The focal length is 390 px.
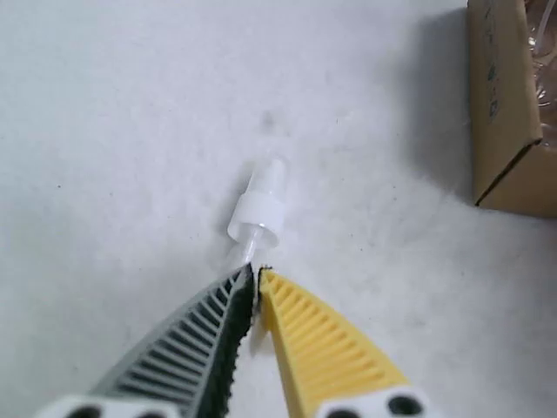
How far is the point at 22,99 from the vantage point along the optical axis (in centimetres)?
22.2

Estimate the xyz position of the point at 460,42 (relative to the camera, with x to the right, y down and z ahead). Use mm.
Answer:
(109, -101, 237)

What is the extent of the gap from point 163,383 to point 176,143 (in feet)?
0.474

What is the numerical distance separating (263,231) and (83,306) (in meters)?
0.082

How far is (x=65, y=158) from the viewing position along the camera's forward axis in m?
0.202

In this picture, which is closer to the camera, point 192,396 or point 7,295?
point 192,396

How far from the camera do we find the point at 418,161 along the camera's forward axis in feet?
0.645

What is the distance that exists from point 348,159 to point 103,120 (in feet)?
0.437

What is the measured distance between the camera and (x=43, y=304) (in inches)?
6.57

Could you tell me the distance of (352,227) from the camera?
0.180 metres

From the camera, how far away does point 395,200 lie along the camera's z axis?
0.612ft

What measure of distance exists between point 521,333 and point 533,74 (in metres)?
0.101

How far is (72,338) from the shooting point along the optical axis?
16.0 centimetres

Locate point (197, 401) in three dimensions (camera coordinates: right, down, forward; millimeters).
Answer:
(-16, 37, 77)

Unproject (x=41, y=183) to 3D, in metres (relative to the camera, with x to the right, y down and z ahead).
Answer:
(-0.118, -0.014, 0.195)

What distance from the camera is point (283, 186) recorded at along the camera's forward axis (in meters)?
0.184

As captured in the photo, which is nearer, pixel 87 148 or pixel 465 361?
pixel 465 361

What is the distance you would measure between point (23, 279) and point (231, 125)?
0.396 ft

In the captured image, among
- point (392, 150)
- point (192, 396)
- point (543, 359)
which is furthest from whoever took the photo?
point (392, 150)

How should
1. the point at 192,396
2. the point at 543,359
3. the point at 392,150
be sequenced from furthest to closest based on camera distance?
the point at 392,150 → the point at 543,359 → the point at 192,396

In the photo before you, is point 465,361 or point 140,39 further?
point 140,39

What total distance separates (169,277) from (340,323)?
0.302 feet

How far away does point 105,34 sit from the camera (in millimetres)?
246
